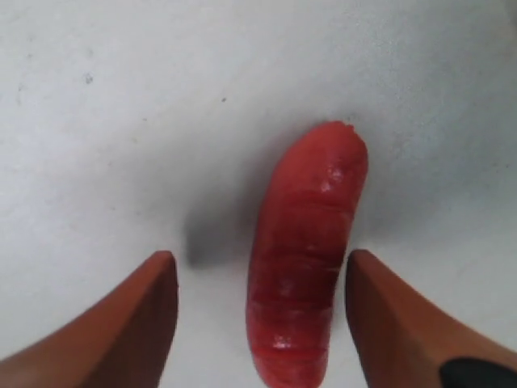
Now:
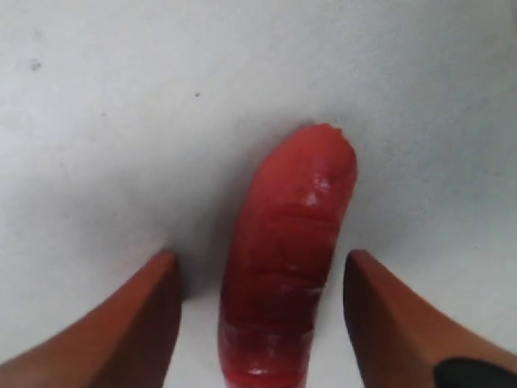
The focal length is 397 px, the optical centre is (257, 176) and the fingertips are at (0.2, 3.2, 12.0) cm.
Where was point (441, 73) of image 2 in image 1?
[445, 71]
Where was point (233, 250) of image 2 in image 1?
[258, 233]
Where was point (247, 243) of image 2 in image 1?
[270, 226]
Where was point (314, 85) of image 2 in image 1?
[327, 86]
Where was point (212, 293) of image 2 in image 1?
[240, 272]
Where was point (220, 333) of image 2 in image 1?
[247, 311]
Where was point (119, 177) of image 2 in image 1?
[156, 173]
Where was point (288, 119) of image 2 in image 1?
[305, 117]
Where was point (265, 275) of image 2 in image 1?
[287, 254]
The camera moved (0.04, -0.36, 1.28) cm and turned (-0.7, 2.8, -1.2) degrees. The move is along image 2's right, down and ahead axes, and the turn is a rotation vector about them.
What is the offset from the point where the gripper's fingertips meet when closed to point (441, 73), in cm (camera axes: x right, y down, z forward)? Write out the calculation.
Match in image 1: (445, 71)
Lens distortion: small
Corrected for the turn = (445, 71) rotated by (0.7, -2.8, 1.2) degrees = (424, 72)
Disparity in x = 424 - 441 = -17 px
Pixels from centre = 424 - 257 = 167 px
Depth = (focal length × move right - pixels from centre × move ahead) / disparity = (397 × 0.04 - 167 × 1.28) / (-17) = (15.88 - 213.76) / (-17) = -197.88 / (-17) = 11.6 cm
Right of the camera = (x - centre x) × depth / focal length = (441 - 257) × 11.6 / 397 = 5.4 cm
Down from the camera = (y - centre y) × depth / focal length = (73 - 176) × 11.6 / 397 = -3.0 cm
From the fingertips = (right, down, depth) - fingertips = (5.4, -3.0, 11.6) - (0.2, 3.2, 12.0) = (5.2, -6.2, -0.4) cm
If I closed now, would that point be between the fingertips? no
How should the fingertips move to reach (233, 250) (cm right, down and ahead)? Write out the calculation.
Match in image 1: (258, 233)
Lens distortion: small
Corrected for the turn = (258, 233) rotated by (0.7, -2.8, 1.2) degrees = (237, 228)
Disparity in y = 228 - 250 = -22 px
Pixels from centre = 228 - 176 = 52 px
Depth = (focal length × move down - pixels from centre × move ahead) / disparity = (397 × (-0.36) - 52 × 1.28) / (-22) = (-142.92 - 66.56) / (-22) = -209.48 / (-22) = 9.5 cm
Right of the camera = (x - centre x) × depth / focal length = (233 - 257) × 9.5 / 397 = -0.6 cm
Down from the camera = (y - centre y) × depth / focal length = (250 - 176) × 9.5 / 397 = 1.8 cm
From the fingertips = (right, down, depth) - fingertips = (-0.6, 1.8, 9.5) - (0.2, 3.2, 12.0) = (-0.8, -1.4, -2.5) cm
If I closed now, would that point be between the fingertips? no
